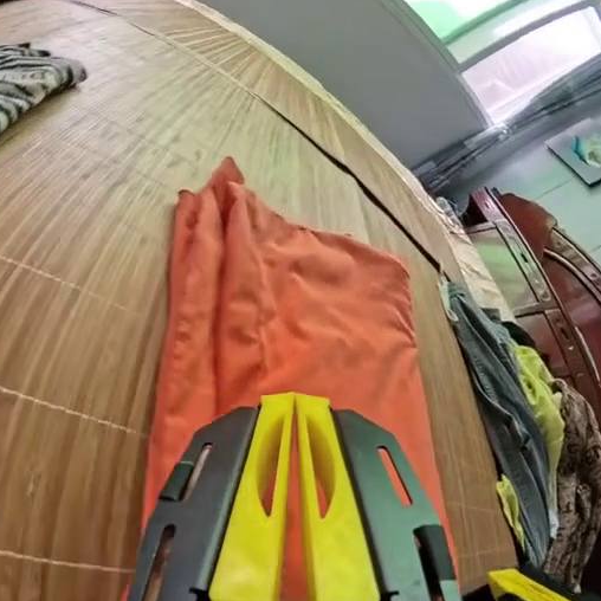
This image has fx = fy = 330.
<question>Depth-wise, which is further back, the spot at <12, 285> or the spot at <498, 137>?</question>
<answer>the spot at <498, 137></answer>
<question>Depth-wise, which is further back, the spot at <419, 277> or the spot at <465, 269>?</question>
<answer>the spot at <465, 269></answer>
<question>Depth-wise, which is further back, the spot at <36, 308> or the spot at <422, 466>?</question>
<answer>the spot at <422, 466></answer>
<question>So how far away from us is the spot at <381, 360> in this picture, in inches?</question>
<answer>13.6 in</answer>
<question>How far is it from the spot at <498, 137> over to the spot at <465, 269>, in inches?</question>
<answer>55.7 in</answer>
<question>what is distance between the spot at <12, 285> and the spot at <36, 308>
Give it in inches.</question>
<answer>0.8 in</answer>
